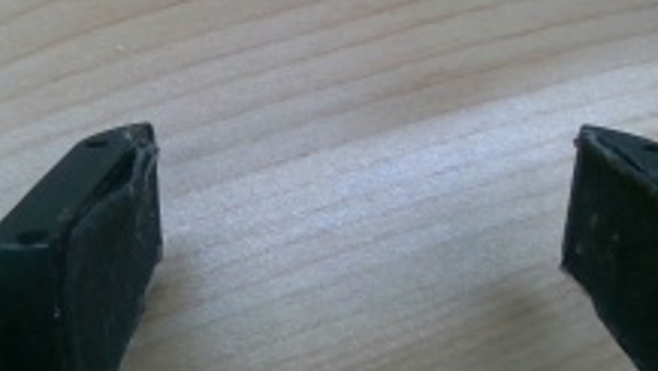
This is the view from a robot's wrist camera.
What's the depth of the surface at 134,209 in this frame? 3.2 inches
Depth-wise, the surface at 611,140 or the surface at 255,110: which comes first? the surface at 611,140
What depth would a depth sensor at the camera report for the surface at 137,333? 4.2 inches
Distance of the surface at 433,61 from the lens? 5.3 inches
